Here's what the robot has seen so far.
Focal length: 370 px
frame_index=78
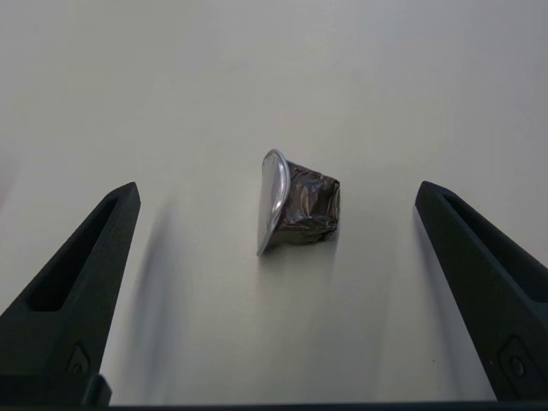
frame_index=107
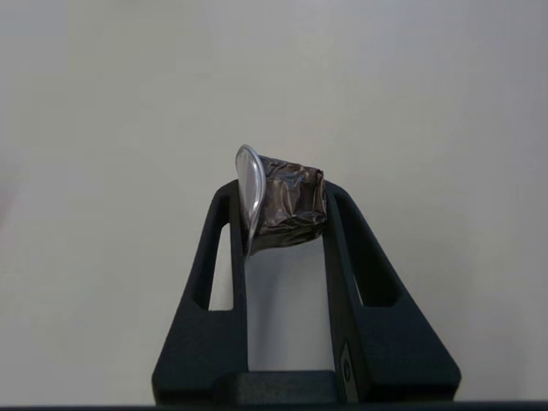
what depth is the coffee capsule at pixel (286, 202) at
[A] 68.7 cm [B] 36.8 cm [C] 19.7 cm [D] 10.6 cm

[D] 10.6 cm

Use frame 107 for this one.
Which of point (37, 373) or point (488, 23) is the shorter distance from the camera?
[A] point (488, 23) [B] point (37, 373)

[B] point (37, 373)

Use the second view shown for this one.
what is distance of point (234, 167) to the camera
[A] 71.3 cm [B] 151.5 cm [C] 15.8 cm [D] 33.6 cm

[C] 15.8 cm

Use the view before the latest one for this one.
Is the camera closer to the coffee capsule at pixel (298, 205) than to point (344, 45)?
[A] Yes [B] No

[A] Yes

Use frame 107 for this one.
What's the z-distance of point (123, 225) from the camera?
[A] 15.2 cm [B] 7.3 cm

[A] 15.2 cm

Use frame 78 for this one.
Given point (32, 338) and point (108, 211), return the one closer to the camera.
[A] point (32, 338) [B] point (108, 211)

[A] point (32, 338)

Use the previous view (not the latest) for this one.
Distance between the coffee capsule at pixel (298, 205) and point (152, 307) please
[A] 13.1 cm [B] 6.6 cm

[B] 6.6 cm

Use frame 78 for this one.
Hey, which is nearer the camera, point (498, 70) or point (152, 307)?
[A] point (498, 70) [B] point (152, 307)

[B] point (152, 307)

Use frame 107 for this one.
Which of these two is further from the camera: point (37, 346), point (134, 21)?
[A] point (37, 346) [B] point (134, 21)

[B] point (134, 21)

